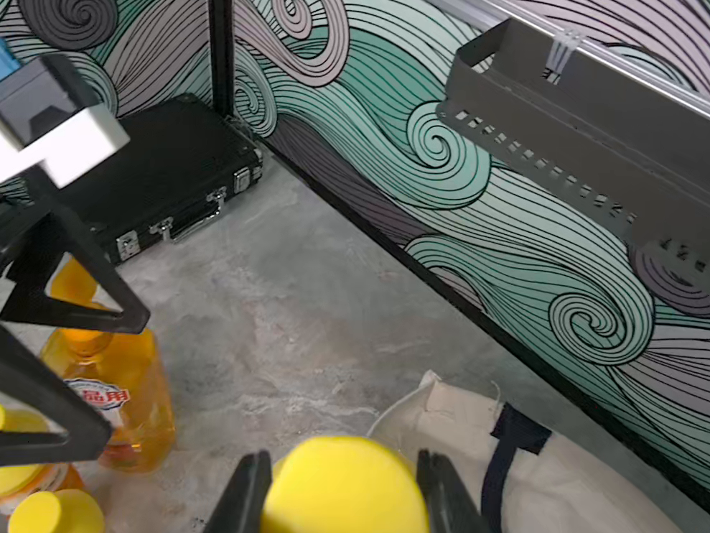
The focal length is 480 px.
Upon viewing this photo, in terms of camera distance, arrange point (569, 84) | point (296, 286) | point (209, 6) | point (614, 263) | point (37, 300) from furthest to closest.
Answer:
point (209, 6)
point (296, 286)
point (614, 263)
point (569, 84)
point (37, 300)

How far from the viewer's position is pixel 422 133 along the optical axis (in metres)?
0.669

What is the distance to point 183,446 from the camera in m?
0.563

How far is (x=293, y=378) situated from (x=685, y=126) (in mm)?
492

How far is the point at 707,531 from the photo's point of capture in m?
0.639

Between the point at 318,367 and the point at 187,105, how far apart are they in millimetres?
474

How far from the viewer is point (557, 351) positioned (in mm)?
706

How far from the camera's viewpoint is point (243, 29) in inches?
30.92

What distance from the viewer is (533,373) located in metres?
0.711

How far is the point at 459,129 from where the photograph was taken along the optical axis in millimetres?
438

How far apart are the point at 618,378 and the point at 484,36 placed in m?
0.456

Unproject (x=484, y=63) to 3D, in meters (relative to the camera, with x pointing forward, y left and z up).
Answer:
(0.499, -0.139, 0.203)

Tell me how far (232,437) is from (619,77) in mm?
536

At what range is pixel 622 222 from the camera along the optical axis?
386 mm

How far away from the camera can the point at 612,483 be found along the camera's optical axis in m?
0.375

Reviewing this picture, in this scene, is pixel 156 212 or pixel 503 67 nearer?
pixel 503 67

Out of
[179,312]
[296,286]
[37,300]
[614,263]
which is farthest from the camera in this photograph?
[296,286]

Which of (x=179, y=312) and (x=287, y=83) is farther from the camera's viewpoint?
(x=287, y=83)

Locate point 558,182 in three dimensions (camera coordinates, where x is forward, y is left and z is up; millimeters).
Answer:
(402, -169, 67)

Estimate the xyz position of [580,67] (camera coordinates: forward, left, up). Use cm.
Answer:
(45.6, -21.7, 18.0)

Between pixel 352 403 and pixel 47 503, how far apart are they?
1.219 feet

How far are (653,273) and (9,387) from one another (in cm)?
60.5

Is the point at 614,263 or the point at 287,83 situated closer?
the point at 614,263
